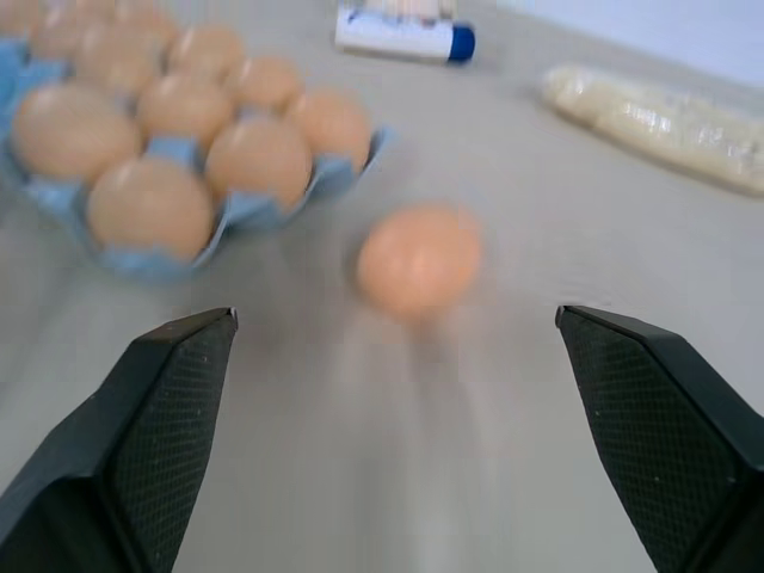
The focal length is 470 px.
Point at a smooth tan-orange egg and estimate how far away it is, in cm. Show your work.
Pixel: (420, 257)
Opposite edges: (372, 230), (469, 288)
Span in pixels = sqrt((469 - 372)^2 + (288 - 230)^2) = 113 px
Actual span ≈ 4.3 cm
Distance from the camera = focal length * actual span / span in pixels = 470 * 4.3 / 113 = 17.9 cm
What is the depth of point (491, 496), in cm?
13.6
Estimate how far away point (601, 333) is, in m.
0.09
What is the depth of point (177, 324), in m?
0.09
